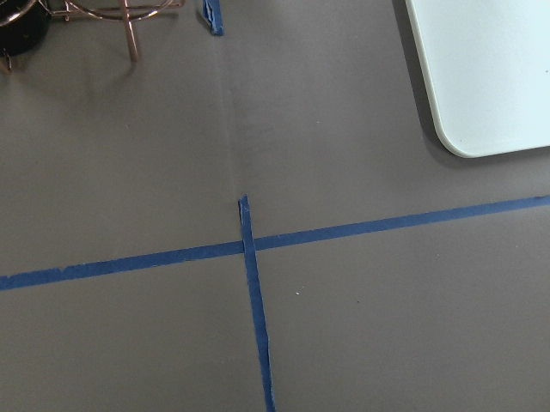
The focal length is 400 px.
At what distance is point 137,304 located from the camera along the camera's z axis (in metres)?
0.290

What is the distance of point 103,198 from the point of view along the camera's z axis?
29.3 centimetres

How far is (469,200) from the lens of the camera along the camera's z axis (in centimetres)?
37.7

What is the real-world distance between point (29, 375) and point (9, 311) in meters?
0.045

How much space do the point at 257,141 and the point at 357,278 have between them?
142 mm

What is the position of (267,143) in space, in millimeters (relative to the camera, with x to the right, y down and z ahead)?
(-6, -54, 332)

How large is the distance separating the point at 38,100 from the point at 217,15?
156mm

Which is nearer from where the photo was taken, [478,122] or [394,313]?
[394,313]

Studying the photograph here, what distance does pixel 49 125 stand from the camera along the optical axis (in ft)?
0.952

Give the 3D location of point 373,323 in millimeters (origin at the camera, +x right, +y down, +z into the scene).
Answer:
(82, 97, 336)

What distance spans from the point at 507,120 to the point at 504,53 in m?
0.073

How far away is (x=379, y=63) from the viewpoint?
14.59 inches

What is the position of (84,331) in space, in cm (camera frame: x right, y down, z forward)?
(-13.3, 8.6, 27.9)

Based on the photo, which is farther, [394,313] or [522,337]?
[522,337]

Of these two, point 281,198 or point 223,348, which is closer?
point 223,348

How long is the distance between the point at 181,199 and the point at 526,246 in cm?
32.9

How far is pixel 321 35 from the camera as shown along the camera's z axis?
14.14 inches

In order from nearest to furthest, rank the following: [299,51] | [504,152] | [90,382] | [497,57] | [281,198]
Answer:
[90,382] < [281,198] < [299,51] < [504,152] < [497,57]

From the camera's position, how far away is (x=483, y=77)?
0.399 meters

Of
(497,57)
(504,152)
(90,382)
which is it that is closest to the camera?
(90,382)

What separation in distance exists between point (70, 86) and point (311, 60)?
0.197m

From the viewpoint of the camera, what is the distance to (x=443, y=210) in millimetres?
368

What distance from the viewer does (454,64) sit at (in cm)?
39.1
